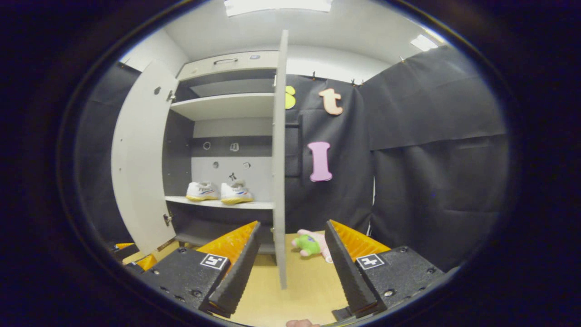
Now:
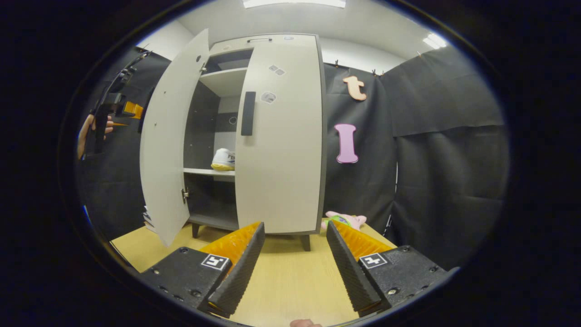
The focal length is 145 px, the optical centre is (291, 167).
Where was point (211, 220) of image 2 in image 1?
[195, 239]
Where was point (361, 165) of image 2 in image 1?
[335, 182]
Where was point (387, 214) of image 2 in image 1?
[366, 225]
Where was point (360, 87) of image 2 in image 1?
[337, 100]
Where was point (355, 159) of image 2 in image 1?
[329, 176]
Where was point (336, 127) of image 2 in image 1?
[309, 145]
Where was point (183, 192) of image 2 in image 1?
[166, 217]
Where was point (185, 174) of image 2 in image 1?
[167, 201]
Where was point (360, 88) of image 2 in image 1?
[337, 102]
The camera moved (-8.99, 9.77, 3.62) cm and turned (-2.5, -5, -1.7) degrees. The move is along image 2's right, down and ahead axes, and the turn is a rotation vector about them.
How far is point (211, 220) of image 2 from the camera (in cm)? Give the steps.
Same point in image 1: (195, 239)
Lens distortion: too large to triangulate
Depth ~ 43.3 cm
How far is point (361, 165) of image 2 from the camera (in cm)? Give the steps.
Same point in image 1: (335, 182)
Lens distortion: too large to triangulate
Depth ~ 93.7 cm
